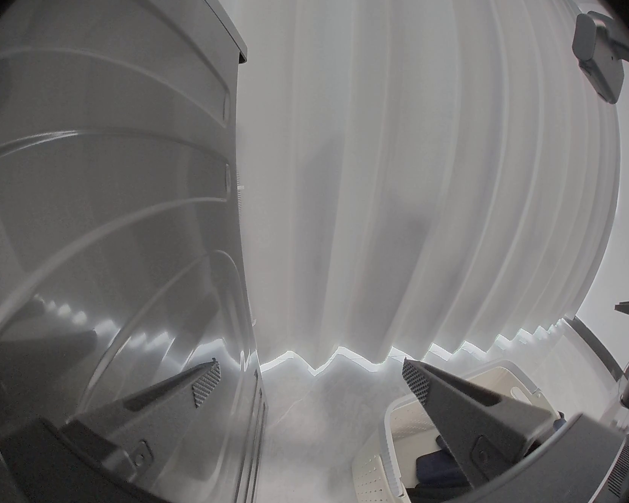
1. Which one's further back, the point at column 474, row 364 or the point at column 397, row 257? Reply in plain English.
Comparing how far the point at column 474, row 364 and the point at column 397, row 257 are from the camera, the farther is the point at column 474, row 364.
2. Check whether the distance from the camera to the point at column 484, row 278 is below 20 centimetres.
No.
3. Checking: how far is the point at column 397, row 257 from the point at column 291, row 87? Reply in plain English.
In the real scene, the point at column 397, row 257 and the point at column 291, row 87 are separated by 48.9 centimetres, point to point.
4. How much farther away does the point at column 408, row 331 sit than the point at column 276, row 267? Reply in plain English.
From the camera, the point at column 408, row 331 is more distant than the point at column 276, row 267 by 15.1 centimetres.
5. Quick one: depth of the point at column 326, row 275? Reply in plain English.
Seen from the camera, the point at column 326, row 275 lies at a depth of 47.3 centimetres.
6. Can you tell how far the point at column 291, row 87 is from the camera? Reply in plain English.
From the lens, the point at column 291, row 87 is about 36.7 centimetres away.
